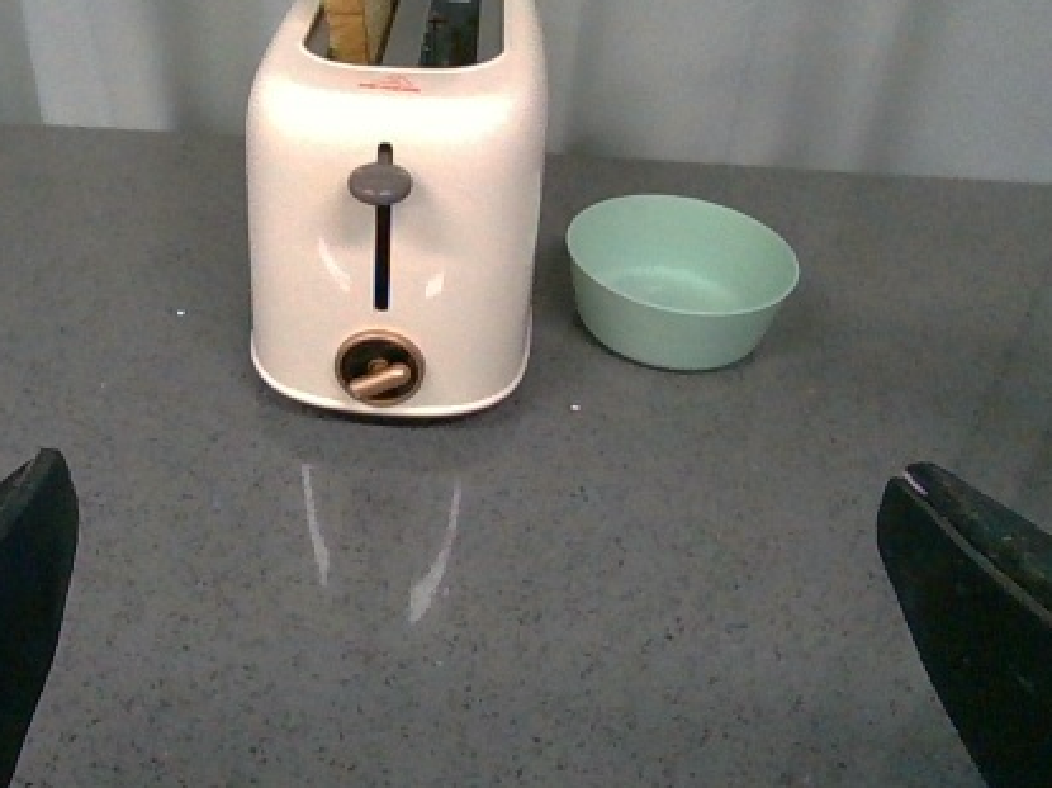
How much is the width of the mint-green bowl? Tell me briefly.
Probably around 115 millimetres.

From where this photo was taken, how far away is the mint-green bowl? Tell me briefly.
Approximately 581 millimetres.

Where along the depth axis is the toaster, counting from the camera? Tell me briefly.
Looks like 381 millimetres.

